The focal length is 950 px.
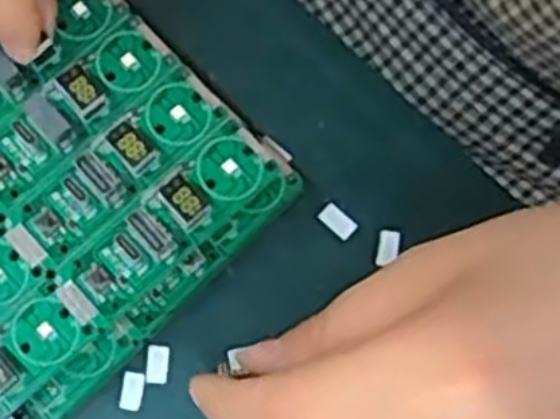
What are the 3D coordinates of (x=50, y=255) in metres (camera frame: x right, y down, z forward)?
(-0.064, 0.013, 0.259)

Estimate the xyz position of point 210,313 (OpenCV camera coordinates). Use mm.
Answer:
(-22, 32, 290)

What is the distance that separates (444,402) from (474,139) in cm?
20.0

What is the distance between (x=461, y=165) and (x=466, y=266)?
0.077m

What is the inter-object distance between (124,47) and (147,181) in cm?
4.1

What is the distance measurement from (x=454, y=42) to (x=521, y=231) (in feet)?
0.466

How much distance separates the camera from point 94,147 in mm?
266

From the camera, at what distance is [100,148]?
267mm

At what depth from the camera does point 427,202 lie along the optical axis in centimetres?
30.2

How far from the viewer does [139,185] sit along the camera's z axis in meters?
0.266

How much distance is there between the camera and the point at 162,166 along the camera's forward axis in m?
0.268

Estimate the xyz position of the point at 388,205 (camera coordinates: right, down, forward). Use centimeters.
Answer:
(3.3, -0.1, 30.0)

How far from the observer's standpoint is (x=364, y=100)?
30.6 cm

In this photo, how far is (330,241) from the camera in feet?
0.973

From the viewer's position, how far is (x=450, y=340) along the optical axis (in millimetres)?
211

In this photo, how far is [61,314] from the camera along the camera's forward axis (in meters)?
0.255
